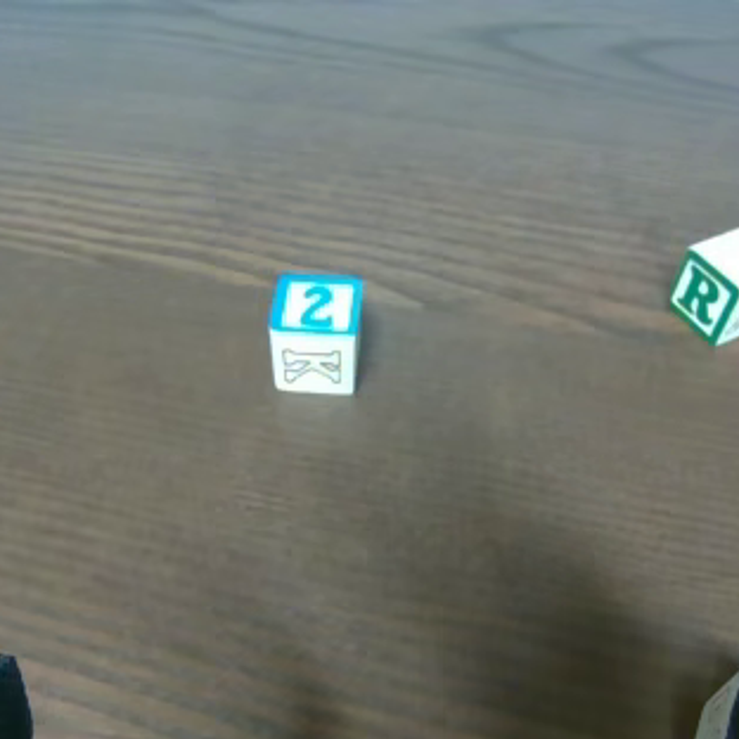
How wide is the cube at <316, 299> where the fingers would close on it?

0.029 m

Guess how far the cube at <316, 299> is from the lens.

0.264 m

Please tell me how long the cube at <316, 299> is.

0.042 m

